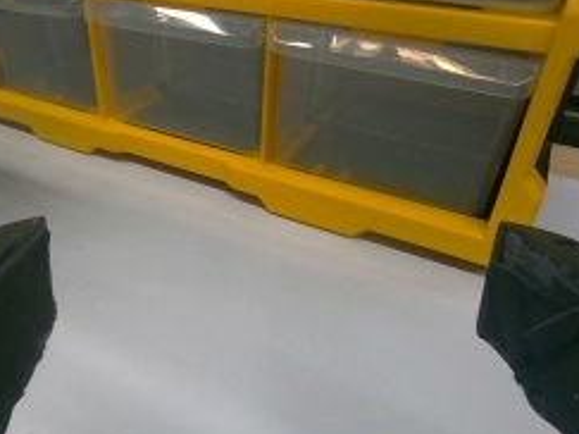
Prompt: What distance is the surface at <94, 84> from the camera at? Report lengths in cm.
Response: 32.7 cm

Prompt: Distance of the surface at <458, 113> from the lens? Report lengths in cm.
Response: 24.6 cm

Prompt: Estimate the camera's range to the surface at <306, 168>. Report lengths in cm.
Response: 29.4 cm

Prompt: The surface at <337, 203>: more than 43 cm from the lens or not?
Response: no

